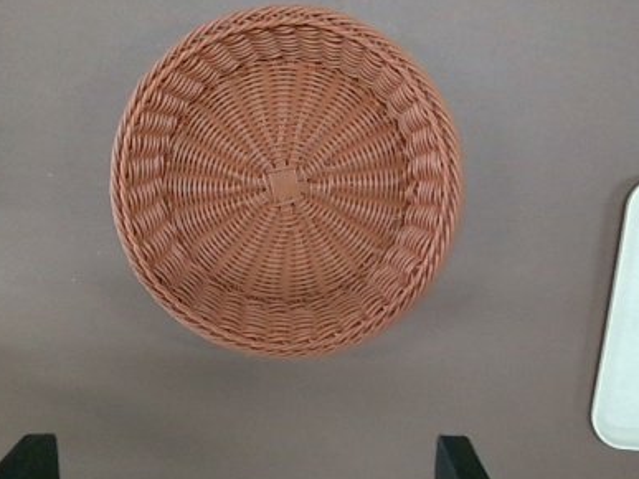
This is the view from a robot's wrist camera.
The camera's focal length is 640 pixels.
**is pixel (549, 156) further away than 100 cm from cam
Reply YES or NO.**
NO

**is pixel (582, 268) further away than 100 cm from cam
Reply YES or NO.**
NO

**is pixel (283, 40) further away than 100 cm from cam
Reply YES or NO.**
NO

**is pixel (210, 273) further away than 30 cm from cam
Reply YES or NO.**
YES

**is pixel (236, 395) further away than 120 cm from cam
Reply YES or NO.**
NO

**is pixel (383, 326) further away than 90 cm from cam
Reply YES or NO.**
NO

